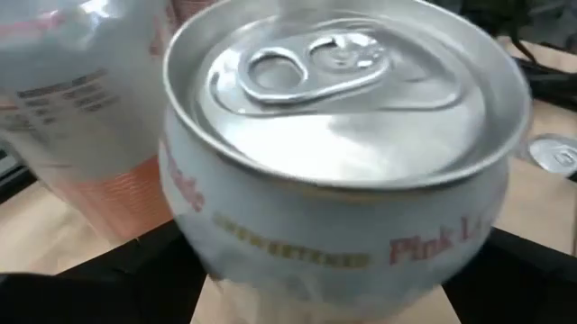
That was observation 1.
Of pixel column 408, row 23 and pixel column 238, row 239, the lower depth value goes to pixel column 238, row 239.
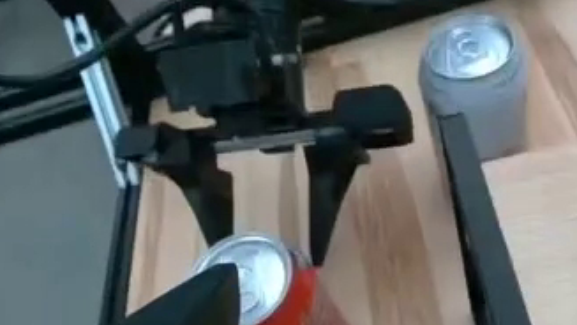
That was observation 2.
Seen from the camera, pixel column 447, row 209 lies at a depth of 41 centimetres.
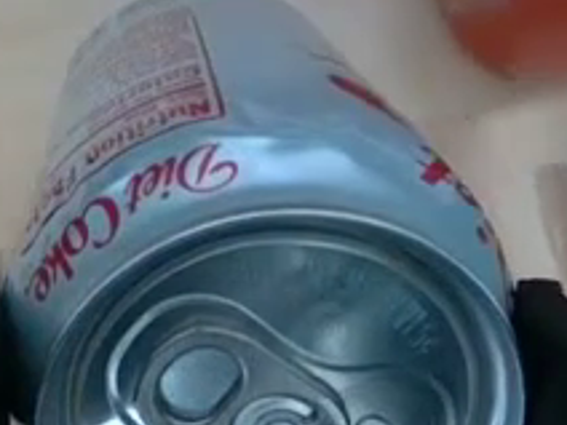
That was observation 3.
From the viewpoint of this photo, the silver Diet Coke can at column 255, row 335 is 9 centimetres away.
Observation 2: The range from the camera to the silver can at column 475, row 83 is 31 centimetres.
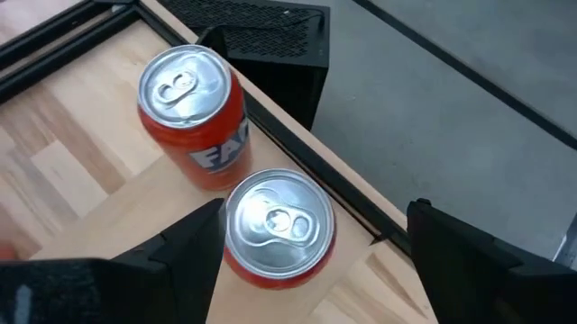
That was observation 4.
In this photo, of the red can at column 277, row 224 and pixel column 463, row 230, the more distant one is the red can at column 277, row 224.
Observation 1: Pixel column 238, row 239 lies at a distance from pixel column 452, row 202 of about 5 centimetres.
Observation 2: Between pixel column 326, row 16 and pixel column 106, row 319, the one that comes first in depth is pixel column 106, row 319.
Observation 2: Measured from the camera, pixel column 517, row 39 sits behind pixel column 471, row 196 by 12 centimetres.
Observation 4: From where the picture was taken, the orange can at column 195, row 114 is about 16 centimetres away.
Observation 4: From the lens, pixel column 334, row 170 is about 29 centimetres away.
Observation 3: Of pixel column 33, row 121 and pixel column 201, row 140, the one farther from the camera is pixel column 33, row 121.
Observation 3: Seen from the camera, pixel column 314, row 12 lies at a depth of 25 centimetres.
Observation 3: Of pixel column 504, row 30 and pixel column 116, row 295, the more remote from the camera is pixel column 504, row 30.
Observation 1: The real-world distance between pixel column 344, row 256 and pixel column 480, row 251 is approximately 4 centimetres.
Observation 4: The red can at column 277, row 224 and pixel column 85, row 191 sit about 38 centimetres from each other.
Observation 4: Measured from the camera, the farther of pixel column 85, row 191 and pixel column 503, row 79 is pixel column 503, row 79.
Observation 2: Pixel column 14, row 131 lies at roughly 63 centimetres from the camera.
